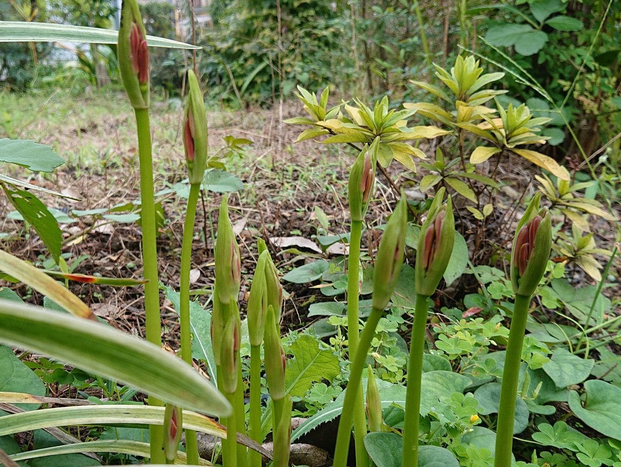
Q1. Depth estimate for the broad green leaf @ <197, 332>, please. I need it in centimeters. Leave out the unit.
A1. 60.8

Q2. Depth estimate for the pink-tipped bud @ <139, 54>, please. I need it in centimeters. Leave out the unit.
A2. 38.1

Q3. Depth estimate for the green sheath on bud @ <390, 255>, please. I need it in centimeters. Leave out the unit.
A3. 35.9

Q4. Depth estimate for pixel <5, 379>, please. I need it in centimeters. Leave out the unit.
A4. 53.8

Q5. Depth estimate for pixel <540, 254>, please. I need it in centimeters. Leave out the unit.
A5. 37.0

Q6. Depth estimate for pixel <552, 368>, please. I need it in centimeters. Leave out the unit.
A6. 63.6

